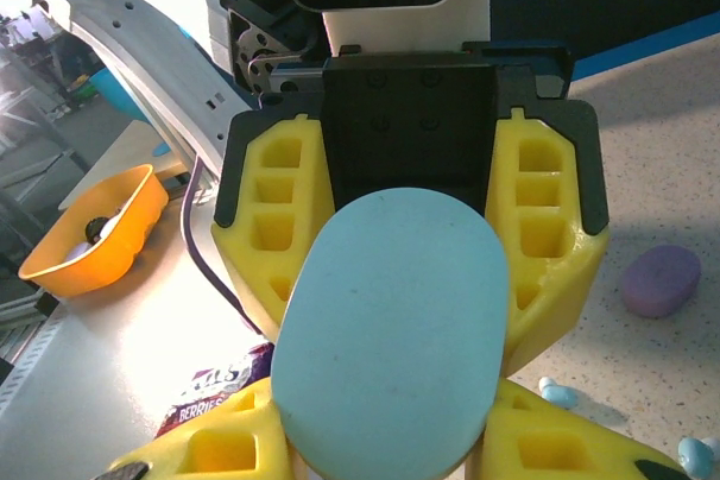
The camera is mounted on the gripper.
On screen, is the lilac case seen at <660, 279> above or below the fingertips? Above
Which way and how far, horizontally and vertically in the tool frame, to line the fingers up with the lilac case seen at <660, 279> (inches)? Right: 7.8 in, then down: 4.0 in
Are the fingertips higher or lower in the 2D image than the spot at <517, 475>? Higher
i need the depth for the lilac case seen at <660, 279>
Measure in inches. 13.1 in
